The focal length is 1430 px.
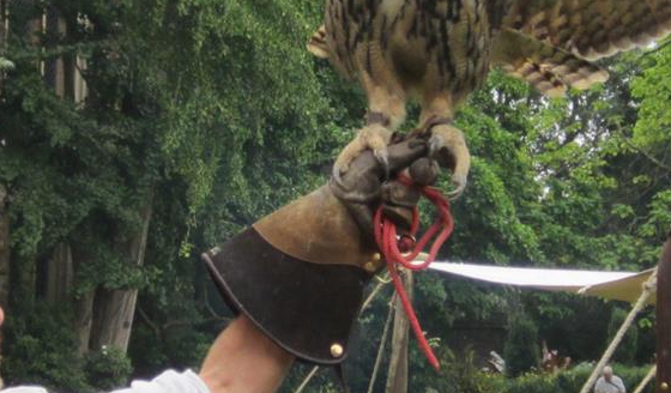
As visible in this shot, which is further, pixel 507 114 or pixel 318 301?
pixel 507 114

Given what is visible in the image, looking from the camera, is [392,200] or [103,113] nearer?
[392,200]

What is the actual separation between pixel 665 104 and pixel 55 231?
6.54 m

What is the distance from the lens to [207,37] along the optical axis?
13.3 meters

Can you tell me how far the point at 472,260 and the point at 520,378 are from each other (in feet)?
19.8

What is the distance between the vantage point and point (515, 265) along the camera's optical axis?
71.9 ft

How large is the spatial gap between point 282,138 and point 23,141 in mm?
2740

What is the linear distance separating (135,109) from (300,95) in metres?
2.39

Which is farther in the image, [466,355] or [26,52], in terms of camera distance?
[466,355]

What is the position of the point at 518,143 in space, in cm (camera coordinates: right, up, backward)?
(238, 70, -1883)

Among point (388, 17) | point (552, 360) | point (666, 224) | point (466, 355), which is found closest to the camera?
point (388, 17)

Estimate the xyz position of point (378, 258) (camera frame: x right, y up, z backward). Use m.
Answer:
(0.06, -0.09, -2.03)

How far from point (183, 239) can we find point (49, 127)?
8.49 ft

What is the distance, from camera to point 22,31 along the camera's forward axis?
15.1 meters

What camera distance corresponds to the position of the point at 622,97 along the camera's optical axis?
25.4 metres

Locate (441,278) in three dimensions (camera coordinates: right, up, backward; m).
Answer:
(1.41, -1.09, -19.08)

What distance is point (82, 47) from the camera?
14575 mm

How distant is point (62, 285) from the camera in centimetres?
1691

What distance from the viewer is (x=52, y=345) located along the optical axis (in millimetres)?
14739

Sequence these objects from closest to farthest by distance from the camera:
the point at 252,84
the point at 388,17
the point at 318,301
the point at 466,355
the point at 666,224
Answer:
the point at 318,301, the point at 388,17, the point at 252,84, the point at 666,224, the point at 466,355

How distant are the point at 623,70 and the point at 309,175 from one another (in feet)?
19.7

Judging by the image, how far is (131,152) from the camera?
48.8 ft

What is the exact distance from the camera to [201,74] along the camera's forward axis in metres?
13.5
